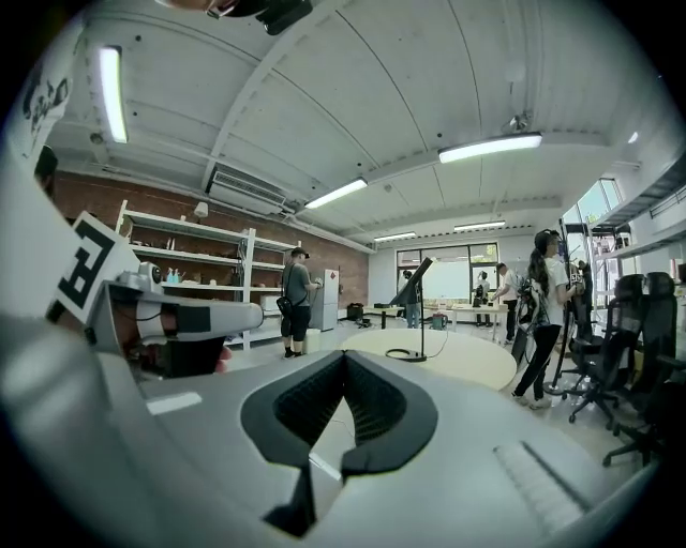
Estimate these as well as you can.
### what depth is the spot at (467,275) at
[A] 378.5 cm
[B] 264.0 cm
A

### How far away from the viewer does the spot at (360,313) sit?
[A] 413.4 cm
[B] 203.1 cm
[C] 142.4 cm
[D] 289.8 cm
A

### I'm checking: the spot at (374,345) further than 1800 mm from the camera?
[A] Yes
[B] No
B

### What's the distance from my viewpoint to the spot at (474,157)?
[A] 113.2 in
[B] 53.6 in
B

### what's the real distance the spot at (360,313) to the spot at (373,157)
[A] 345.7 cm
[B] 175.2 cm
A

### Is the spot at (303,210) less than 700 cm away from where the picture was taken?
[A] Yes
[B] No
A

